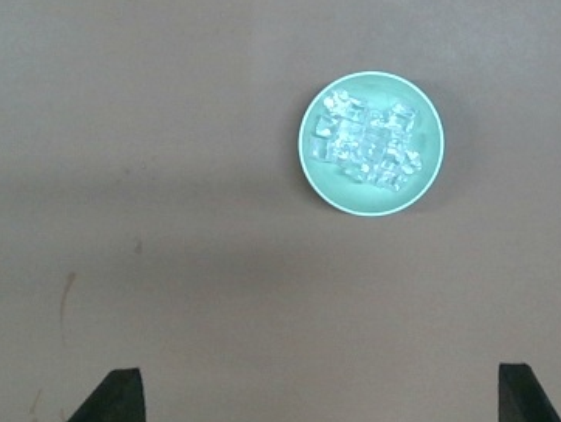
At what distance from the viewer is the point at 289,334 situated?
2.133ft

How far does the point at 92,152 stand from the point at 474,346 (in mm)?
445

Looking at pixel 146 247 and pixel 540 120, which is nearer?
pixel 540 120

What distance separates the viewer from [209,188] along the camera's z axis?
0.627m

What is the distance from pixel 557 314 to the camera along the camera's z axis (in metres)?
0.614

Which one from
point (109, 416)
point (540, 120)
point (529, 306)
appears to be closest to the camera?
point (109, 416)

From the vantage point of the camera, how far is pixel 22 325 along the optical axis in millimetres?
679

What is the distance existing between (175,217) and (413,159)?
0.249m

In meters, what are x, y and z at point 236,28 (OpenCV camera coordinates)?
(-0.043, -0.181, 0.592)

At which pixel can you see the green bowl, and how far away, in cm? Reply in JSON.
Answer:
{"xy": [309, 143], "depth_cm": 57.5}

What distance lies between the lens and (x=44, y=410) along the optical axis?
2.287 ft

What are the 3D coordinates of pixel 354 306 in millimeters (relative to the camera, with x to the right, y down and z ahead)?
(79, 99, 636)

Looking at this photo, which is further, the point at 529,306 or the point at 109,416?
the point at 529,306

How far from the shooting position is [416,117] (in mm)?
566

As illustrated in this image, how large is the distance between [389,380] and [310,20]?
385 mm

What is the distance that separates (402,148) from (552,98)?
164 millimetres

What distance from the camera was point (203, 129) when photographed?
24.24 inches

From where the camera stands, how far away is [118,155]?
63.1cm
